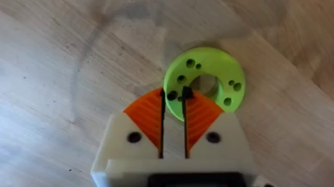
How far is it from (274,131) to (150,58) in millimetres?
186

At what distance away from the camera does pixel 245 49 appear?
0.214m

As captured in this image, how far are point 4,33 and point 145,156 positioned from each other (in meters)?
0.199

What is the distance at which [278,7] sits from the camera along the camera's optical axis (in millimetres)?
203

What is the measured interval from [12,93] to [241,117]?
10.63 inches

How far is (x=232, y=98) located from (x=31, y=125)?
0.236 meters

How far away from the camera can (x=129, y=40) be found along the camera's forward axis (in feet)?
0.669

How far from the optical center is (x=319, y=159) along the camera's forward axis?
268 millimetres

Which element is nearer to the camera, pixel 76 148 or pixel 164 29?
pixel 164 29

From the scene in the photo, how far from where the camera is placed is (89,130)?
233mm

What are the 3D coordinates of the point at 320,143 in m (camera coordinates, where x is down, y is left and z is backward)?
(0.072, -0.207, -0.260)

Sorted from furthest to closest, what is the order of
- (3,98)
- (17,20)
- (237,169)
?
1. (3,98)
2. (17,20)
3. (237,169)

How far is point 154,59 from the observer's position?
0.212 metres

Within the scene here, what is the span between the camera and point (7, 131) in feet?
0.747

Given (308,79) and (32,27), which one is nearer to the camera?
(32,27)

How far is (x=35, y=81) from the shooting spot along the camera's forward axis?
0.211m

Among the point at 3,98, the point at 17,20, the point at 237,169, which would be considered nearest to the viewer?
the point at 237,169

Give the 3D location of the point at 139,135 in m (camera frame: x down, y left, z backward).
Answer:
(0.032, 0.022, -0.139)

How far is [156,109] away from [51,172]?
186mm

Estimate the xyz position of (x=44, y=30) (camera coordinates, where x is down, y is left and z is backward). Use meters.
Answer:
(-0.063, 0.128, -0.196)

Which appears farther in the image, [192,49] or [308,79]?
[308,79]

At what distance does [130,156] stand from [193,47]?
137mm

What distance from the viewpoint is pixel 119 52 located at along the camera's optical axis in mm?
207
